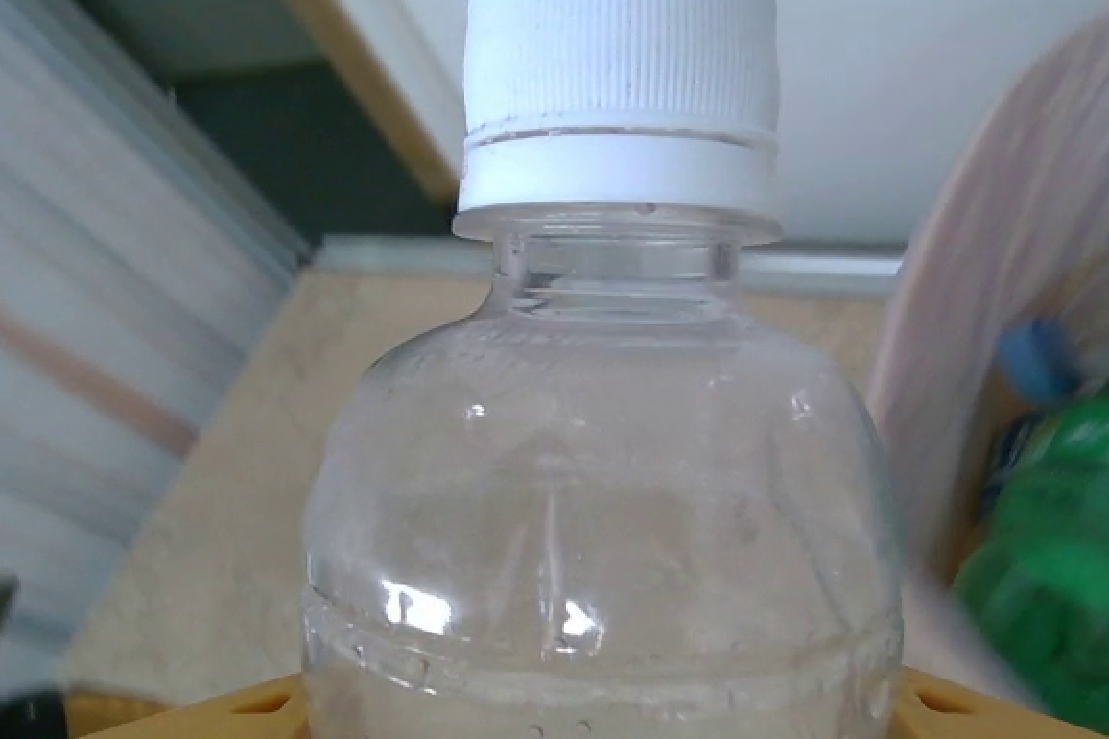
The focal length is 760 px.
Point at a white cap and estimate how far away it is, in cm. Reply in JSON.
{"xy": [618, 98], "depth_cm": 6.8}
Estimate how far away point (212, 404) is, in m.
0.861
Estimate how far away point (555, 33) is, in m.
0.069
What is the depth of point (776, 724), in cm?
6.7
